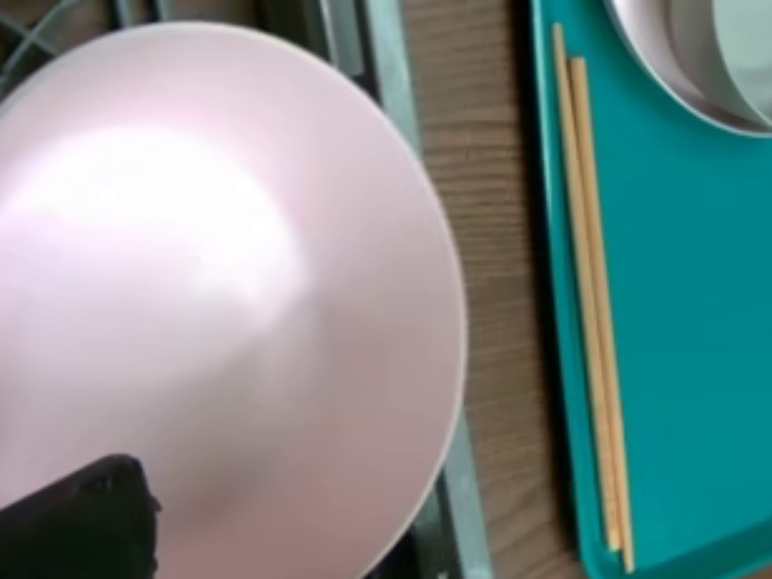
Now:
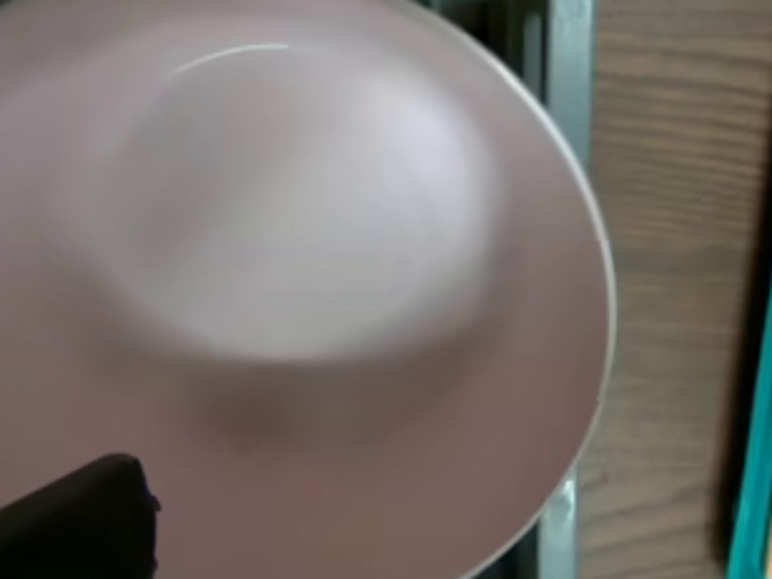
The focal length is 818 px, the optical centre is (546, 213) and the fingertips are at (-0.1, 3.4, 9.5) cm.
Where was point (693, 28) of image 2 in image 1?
[447, 105]
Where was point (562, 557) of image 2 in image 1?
[469, 527]
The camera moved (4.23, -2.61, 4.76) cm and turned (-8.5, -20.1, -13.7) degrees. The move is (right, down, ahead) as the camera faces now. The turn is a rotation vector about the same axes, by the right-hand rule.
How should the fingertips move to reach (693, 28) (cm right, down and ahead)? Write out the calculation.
Same point in image 1: (447, 105)
Lens distortion: small
With the camera's turn undone = (447, 105) rotated by (8.5, 20.1, 13.7) degrees = (783, -13)
Disparity in x = 783 - 693 = 90 px
Pixels from centre = 783 - 546 = 237 px
Depth = (focal length * move right - pixels from centre * move ahead) / disparity = (818 * 4.23 - 237 * 4.76) / 90 = (3460.14 - 1128.12) / 90 = 2332.02 / 90 = 25.9 cm
Right of the camera = (x - centre x) * depth / focal length = (693 - 546) * 25.9 / 818 = 4.7 cm
Down from the camera = (y - centre y) * depth / focal length = (28 - 213) * 25.9 / 818 = -5.9 cm
Offset = (right, down, depth) - fingertips = (4.7, -5.9, 25.9) - (-0.1, 3.4, 9.5) = (4.8, -9.3, 16.4) cm
Between the fingers? no
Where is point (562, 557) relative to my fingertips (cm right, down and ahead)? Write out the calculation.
Same point in image 1: (469, 527)
Lens distortion: small
With the camera's turn undone = (469, 527) rotated by (8.5, 20.1, 13.7) degrees = (698, 406)
Disparity in y = 406 - 557 = -151 px
Pixels from centre = 406 - 213 = 193 px
Depth = (focal length * move down - pixels from centre * move ahead) / disparity = (818 * (-2.61) - 193 * 4.76) / (-151) = (-2134.98 - 918.68) / (-151) = -3053.66 / (-151) = 20.2 cm
Right of the camera = (x - centre x) * depth / focal length = (562 - 546) * 20.2 / 818 = 0.4 cm
Down from the camera = (y - centre y) * depth / focal length = (557 - 213) * 20.2 / 818 = 8.5 cm
Offset = (right, down, depth) - fingertips = (0.4, 8.5, 20.2) - (-0.1, 3.4, 9.5) = (0.5, 5.1, 10.7) cm
Between the fingers? no
